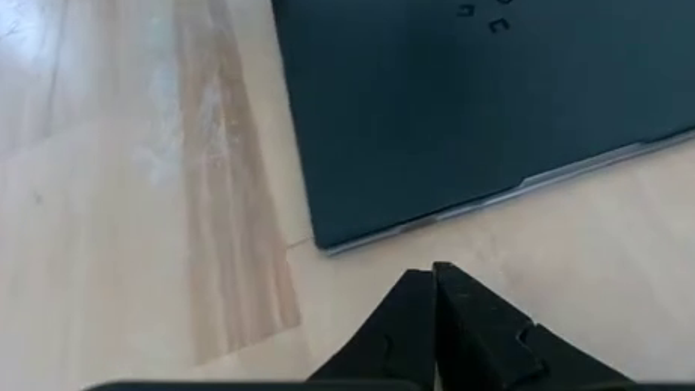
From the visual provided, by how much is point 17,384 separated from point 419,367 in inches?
4.53

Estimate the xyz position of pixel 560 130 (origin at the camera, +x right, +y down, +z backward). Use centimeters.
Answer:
(5.5, -1.7, -12.2)

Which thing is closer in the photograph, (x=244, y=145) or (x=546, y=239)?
(x=546, y=239)

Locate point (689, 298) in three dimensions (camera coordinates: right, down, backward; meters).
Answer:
(0.071, 0.021, -0.096)

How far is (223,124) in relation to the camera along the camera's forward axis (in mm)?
155

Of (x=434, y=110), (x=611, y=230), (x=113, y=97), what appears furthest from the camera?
(x=113, y=97)

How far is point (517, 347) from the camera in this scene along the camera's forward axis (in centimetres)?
6.5

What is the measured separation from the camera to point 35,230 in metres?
0.150

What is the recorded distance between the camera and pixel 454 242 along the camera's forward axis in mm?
116

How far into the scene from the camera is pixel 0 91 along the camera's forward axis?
0.613 feet

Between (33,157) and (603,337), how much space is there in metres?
0.175

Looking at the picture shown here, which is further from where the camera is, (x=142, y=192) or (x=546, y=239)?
(x=142, y=192)

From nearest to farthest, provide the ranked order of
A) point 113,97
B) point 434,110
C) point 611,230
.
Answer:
point 611,230, point 434,110, point 113,97

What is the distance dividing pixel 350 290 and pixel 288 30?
0.308 feet

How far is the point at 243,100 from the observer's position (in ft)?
0.521

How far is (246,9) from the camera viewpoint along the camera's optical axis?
18.3 cm

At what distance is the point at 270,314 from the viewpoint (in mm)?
118

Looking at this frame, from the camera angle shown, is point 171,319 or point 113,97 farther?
point 113,97

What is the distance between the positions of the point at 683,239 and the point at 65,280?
0.510 feet

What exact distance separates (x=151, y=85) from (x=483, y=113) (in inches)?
4.45

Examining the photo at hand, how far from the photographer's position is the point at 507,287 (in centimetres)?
10.7

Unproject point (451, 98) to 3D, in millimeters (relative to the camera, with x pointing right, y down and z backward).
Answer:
(29, -27, -136)

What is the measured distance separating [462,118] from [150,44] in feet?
0.397
